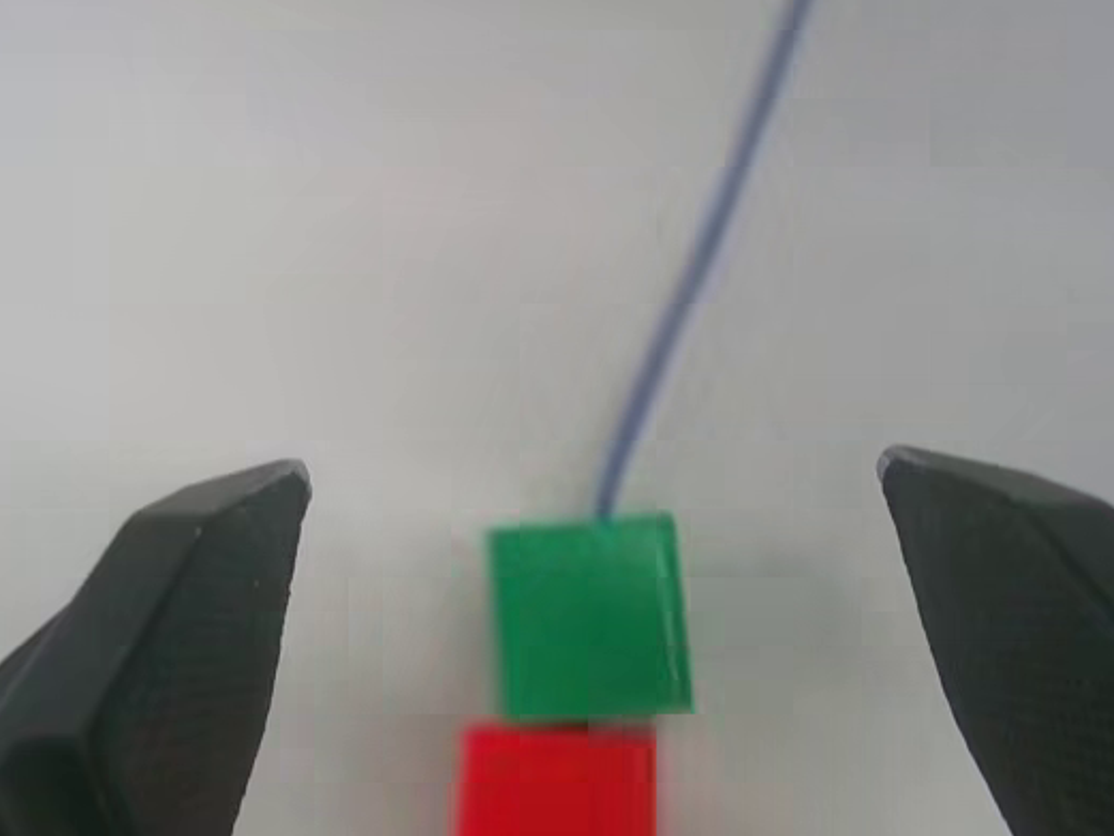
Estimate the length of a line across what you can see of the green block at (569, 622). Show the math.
True size ≈ 2.6 cm
Opposite edges: (497, 629), (682, 613)
Size in the image = sqrt((682 - 497)^2 + (629 - 613)^2) = 186 px
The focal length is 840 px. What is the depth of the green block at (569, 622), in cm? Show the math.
Distance from the camera = focal length * true size / size in the image = 840 * 2.6 / 186 = 11.7 cm
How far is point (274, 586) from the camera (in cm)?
9.0
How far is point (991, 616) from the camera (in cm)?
7.8
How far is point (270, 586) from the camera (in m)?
0.088
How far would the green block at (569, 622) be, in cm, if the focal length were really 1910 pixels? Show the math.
Distance from the camera = focal length * true size / size in the image = 1910 * 2.6 / 186 = 26.7 cm
